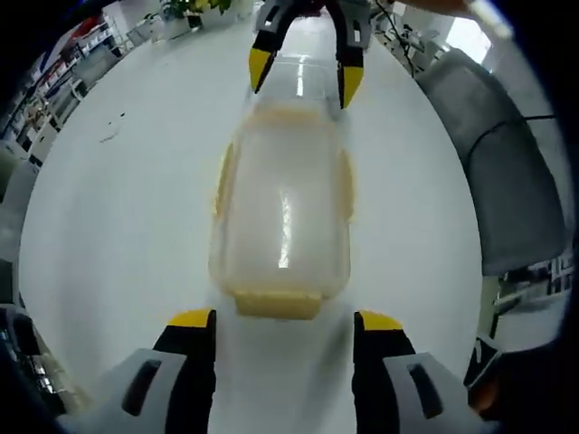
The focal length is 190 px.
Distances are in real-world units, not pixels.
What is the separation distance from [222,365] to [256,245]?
0.361 ft

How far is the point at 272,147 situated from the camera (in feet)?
0.59

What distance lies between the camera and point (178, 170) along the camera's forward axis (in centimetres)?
17.2

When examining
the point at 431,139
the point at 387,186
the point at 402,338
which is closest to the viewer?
the point at 402,338

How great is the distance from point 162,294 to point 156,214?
77 mm

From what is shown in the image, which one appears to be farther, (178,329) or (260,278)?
(260,278)

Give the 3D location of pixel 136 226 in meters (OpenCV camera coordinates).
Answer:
(-0.156, 0.003, 0.153)

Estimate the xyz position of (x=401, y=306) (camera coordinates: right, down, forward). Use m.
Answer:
(0.104, 0.074, 0.140)

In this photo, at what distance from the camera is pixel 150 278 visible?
13.9 cm

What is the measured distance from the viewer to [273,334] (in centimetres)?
13.2

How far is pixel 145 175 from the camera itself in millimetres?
170

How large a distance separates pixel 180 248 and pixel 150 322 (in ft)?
0.27

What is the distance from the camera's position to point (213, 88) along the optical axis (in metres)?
0.22

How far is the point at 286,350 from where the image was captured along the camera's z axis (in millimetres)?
128

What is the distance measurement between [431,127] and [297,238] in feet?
0.94

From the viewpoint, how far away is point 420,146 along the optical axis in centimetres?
19.6

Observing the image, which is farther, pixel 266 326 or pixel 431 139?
pixel 431 139
